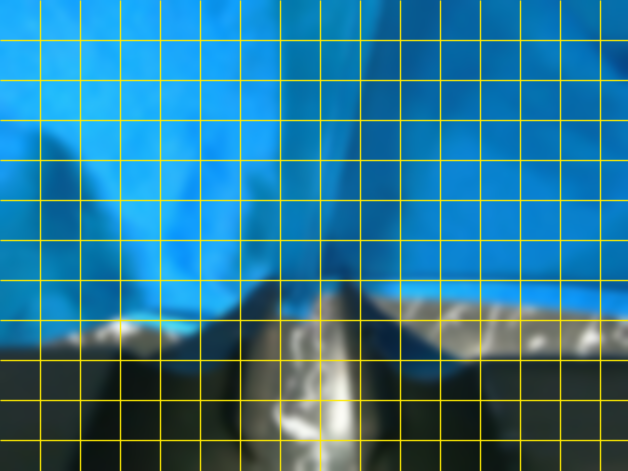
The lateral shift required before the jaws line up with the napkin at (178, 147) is 42 millimetres to the left.
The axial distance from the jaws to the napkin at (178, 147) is 18 millimetres.
